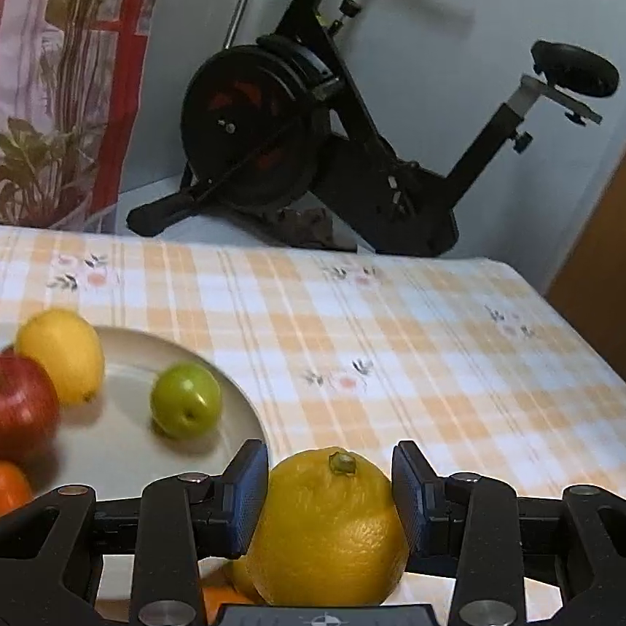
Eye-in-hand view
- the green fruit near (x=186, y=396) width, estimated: 4 centimetres.
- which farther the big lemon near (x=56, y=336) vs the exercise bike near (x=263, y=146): The exercise bike.
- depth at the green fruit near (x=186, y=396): 31 centimetres.
